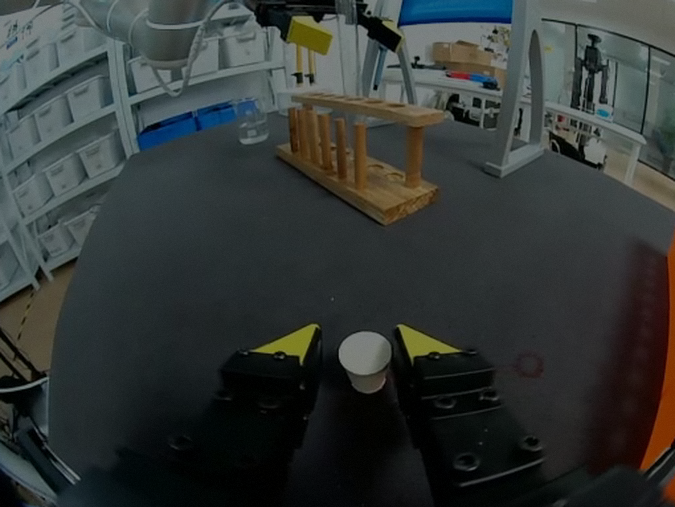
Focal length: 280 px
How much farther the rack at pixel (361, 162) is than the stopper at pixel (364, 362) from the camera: 5 inches.
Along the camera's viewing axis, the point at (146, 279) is 7 inches out.
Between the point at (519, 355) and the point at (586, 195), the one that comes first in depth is the point at (519, 355).
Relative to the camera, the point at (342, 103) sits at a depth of 10 inches.
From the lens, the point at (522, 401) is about 4 inches away.
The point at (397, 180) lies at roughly 10 inches from the camera.
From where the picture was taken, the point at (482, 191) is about 10 inches away.
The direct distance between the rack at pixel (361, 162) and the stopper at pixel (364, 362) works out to 7 inches.
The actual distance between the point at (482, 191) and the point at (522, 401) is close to 9 inches.
